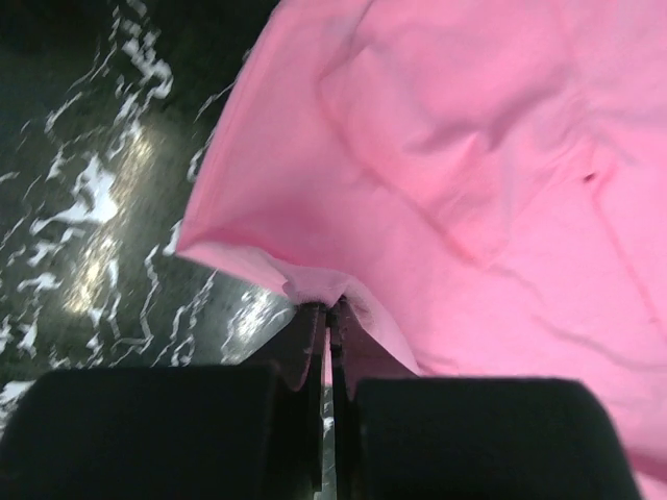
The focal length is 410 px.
**Question:** camera to the surface at (126,97) longer than camera to the surface at (226,313)?
**Answer:** no

**Question:** From this vantage point, how far off is the surface at (68,239) in centimeters? Just the number.
**Answer:** 23.9

**Question:** Work out how far the surface at (339,196) is from the camera's viewpoint. [centimeters] Just the number.
**Answer:** 26.1

**Question:** Is the surface at (45,69) or the surface at (57,343) the nearer one?
**Answer:** surface at (45,69)

